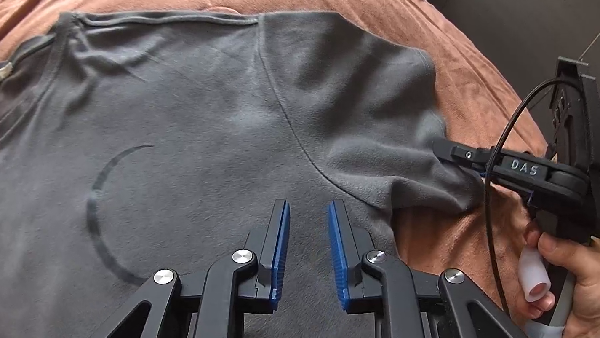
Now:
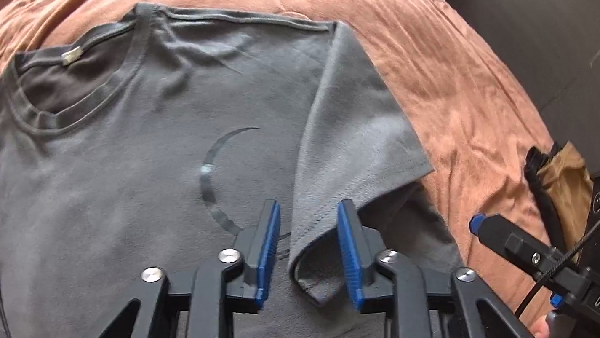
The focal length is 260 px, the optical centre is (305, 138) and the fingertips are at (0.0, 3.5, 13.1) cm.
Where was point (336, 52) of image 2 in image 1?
[262, 47]
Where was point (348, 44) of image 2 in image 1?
[278, 37]
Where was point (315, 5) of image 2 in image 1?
out of view
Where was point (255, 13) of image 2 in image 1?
[175, 11]
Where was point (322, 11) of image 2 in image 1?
[256, 3]
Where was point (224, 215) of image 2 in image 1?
[107, 250]
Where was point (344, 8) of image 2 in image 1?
out of view
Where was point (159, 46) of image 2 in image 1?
[70, 57]
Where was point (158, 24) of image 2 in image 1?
[74, 33]
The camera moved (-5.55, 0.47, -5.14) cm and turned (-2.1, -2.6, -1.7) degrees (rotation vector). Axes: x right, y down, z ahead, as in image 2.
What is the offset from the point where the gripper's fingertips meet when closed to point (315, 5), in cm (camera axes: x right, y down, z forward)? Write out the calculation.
In image 1: out of view, so can't triangulate
Depth by eye ≈ 28.8 cm
Right of the camera ≈ 1.1 cm
Down from the camera ≈ -16.2 cm
From the fingertips = (right, down, depth) − fingertips = (1.1, -16.2, 28.8) − (0.0, 3.5, 13.1) = (1.1, -19.7, 15.7) cm
Would the fingertips close on that exact spot? no
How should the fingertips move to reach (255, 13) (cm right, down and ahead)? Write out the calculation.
In image 1: (175, 11)
Lens distortion: too large to triangulate
Depth by eye ≈ 25.3 cm
Right of the camera ≈ -5.5 cm
Down from the camera ≈ -13.5 cm
From the fingertips = (right, down, depth) − fingertips = (-5.5, -13.5, 25.3) − (0.0, 3.5, 13.1) = (-5.5, -17.0, 12.2) cm
Would the fingertips close on that exact spot? no
